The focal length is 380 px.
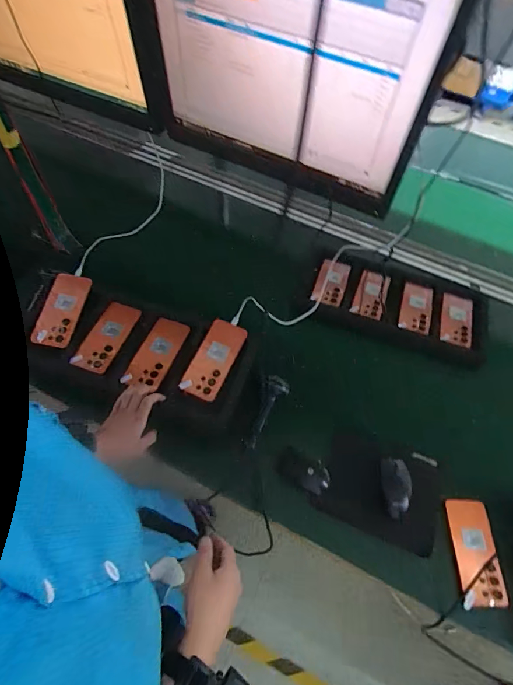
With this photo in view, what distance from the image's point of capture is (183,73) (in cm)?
52.6

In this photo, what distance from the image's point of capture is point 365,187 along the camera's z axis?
0.520 m

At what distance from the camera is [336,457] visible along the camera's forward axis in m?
0.769

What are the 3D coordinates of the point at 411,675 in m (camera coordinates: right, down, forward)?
(0.464, 0.997, 1.150)

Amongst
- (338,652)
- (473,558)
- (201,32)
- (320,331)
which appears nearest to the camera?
(201,32)

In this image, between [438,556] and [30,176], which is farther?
[30,176]

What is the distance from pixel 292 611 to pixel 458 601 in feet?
2.462

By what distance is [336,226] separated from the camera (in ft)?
3.752

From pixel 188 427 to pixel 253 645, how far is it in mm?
894

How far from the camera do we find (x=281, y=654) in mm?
1185

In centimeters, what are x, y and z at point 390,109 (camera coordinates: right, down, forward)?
(15.1, -26.2, 43.3)

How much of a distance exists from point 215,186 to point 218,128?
2.333 ft

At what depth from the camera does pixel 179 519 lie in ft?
2.472

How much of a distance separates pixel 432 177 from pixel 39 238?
1241 millimetres

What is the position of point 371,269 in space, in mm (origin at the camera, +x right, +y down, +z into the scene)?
(315, -198, 1048)

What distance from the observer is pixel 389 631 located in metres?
1.197

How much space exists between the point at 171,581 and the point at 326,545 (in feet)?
0.983

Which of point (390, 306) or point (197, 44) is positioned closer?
point (197, 44)

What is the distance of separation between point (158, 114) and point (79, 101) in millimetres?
173

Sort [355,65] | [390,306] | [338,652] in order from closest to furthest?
[355,65] → [390,306] → [338,652]

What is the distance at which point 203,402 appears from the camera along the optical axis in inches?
29.52

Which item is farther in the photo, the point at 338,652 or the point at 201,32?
the point at 338,652

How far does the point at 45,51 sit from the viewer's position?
58.5 cm
